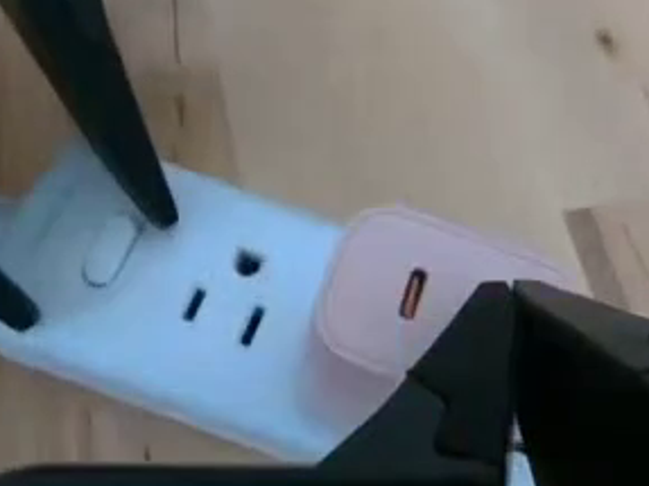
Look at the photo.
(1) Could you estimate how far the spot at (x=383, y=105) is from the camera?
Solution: Approximately 22.4 cm.
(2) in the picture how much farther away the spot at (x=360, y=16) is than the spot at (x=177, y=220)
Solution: Approximately 7.3 cm.
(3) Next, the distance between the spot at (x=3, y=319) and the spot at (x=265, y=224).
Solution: Approximately 5.4 cm.
